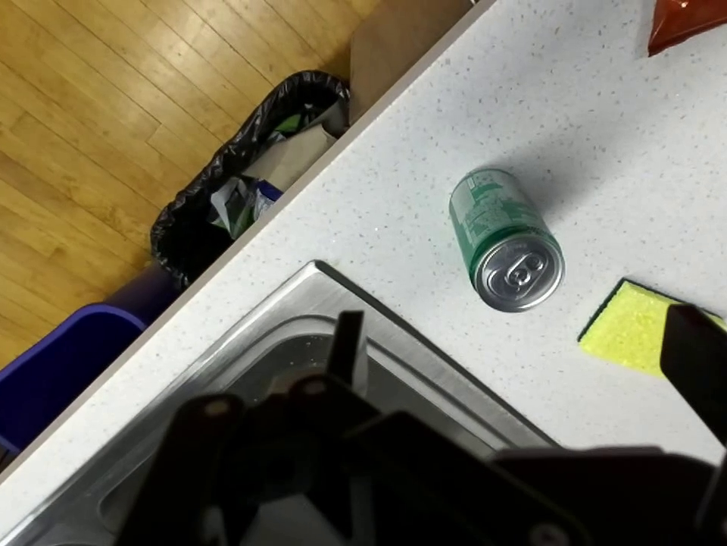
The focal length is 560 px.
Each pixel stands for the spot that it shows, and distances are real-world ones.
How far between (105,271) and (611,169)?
4.706ft

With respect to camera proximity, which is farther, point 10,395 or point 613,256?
point 10,395

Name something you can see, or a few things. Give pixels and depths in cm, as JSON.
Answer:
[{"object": "yellow sponge", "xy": [629, 327], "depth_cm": 45.8}]

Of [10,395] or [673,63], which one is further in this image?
[10,395]

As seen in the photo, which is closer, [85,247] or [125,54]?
[125,54]

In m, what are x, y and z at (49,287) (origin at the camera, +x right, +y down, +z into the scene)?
(-0.835, 0.038, 1.565)

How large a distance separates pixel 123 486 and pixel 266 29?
96.0cm

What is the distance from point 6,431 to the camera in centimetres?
109.2

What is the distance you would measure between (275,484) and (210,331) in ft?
1.196

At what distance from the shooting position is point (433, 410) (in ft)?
1.673

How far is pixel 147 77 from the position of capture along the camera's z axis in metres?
1.265

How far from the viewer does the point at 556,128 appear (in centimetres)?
38.0

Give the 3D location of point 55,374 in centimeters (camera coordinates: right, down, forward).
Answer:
(-57.3, 19.0, 109.5)

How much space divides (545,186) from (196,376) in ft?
1.069

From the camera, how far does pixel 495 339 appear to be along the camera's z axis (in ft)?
1.569

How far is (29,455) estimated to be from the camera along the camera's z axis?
0.553m

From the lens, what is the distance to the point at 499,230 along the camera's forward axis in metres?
0.320

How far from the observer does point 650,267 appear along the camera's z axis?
0.440 metres
